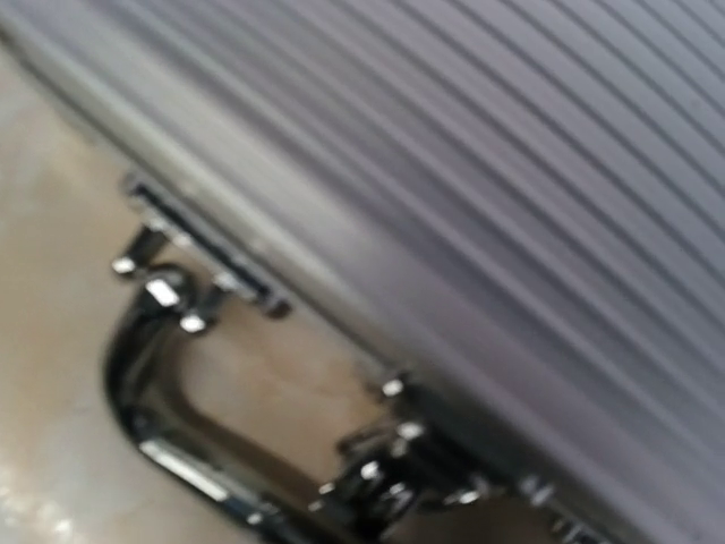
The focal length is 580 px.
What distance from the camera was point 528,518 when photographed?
111 millimetres

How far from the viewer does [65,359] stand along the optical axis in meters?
0.111

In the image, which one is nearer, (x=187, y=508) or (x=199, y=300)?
(x=199, y=300)

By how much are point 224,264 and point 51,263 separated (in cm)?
5.1

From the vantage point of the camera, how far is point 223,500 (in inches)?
4.01

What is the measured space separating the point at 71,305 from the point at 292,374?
4.8 centimetres

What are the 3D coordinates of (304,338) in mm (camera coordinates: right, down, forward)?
(-11, 13, 117)

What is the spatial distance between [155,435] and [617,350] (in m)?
0.081

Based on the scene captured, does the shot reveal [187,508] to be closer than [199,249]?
No

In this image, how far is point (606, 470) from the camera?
55mm

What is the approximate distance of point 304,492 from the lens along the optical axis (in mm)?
110

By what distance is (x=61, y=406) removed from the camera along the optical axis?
11.0 centimetres

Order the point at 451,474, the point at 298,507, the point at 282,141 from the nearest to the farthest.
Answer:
the point at 282,141, the point at 451,474, the point at 298,507

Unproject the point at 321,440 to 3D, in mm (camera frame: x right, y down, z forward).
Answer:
(-7, 34, 115)

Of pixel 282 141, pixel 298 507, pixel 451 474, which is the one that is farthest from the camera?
pixel 298 507

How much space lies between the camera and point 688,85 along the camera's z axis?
65 millimetres

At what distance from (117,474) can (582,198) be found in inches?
3.99

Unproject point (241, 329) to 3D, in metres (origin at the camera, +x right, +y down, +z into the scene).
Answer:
(-0.023, 0.012, 0.116)

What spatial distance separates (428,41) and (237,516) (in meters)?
0.087

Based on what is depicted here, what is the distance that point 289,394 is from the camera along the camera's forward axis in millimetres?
115

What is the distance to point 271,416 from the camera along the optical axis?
11.4 cm

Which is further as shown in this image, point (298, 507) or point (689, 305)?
point (298, 507)

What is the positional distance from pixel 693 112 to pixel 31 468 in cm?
13.2
